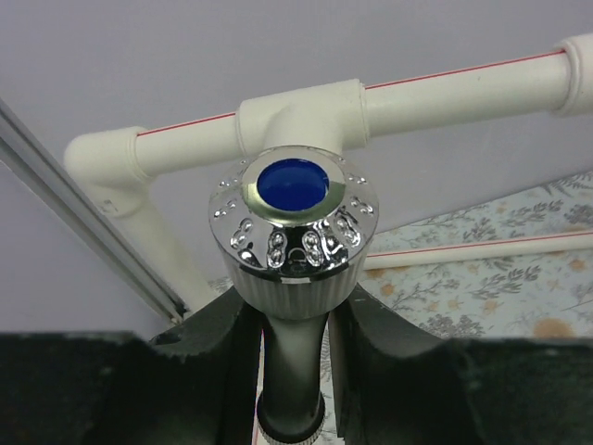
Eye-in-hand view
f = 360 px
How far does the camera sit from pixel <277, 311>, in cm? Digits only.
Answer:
8.9
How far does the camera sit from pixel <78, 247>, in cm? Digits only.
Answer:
46.3
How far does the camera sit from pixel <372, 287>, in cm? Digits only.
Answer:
55.3
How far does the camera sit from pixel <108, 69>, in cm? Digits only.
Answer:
37.1
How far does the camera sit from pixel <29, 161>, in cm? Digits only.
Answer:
39.6
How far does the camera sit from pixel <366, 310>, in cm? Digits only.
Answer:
9.4
